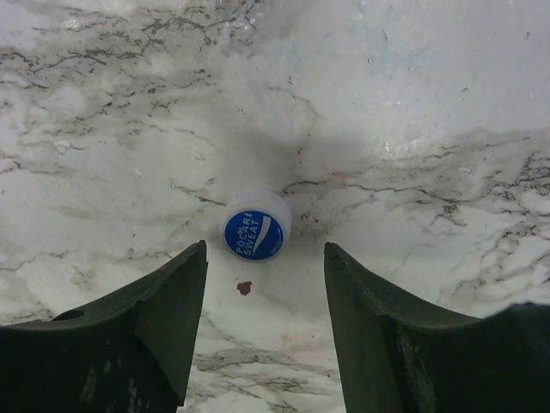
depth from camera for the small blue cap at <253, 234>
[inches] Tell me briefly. Looking through the camera, the small blue cap at <253, 234> is about 5.5 in away.
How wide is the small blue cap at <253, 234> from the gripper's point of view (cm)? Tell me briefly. To fit around the small blue cap at <253, 234>, the fingers should spread 2.5 cm.
